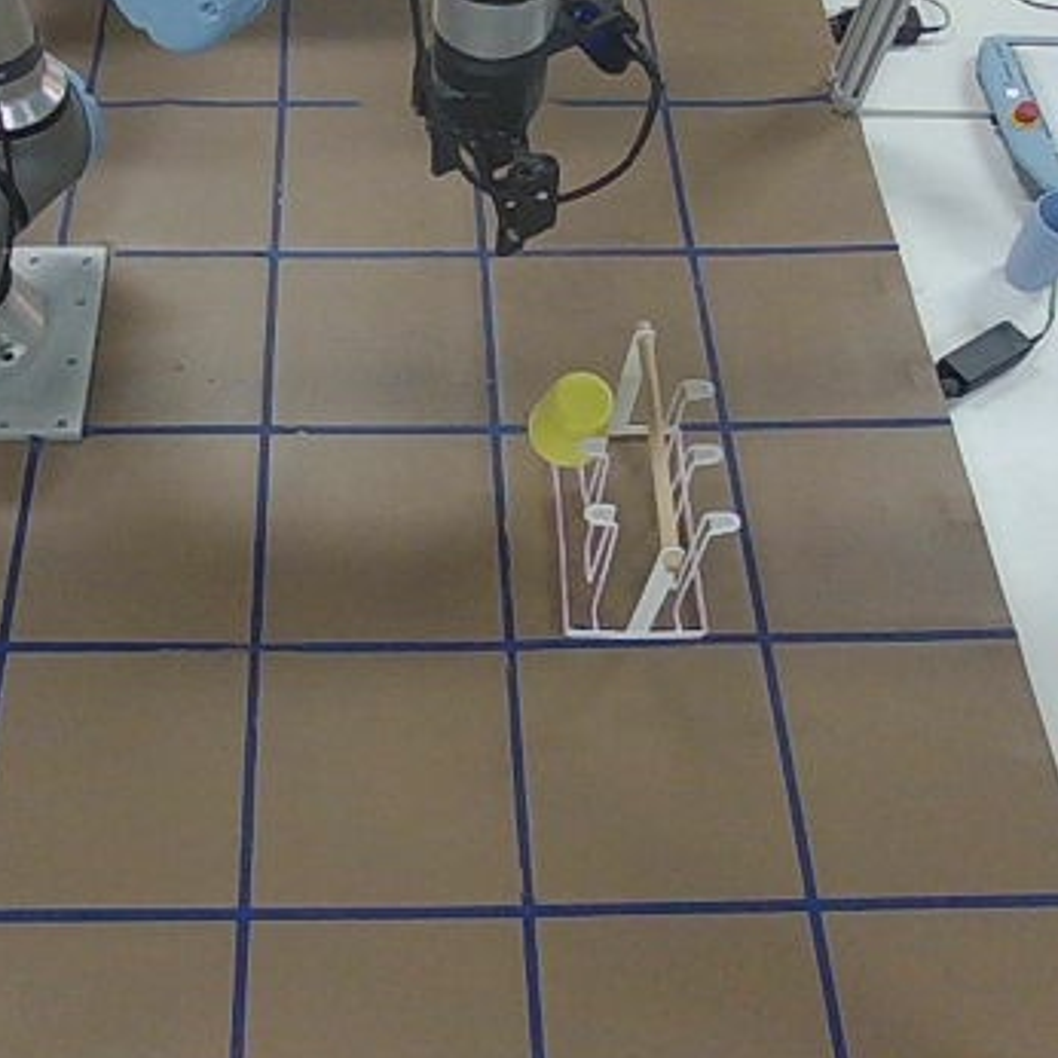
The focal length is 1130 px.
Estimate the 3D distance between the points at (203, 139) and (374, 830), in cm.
86.4
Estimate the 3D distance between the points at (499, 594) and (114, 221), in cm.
63.7
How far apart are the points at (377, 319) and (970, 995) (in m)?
0.84
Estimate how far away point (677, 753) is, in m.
1.01
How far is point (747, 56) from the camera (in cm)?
146.0
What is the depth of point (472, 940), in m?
0.93
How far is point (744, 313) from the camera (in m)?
1.25
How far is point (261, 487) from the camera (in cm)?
114.7
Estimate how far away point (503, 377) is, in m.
1.21
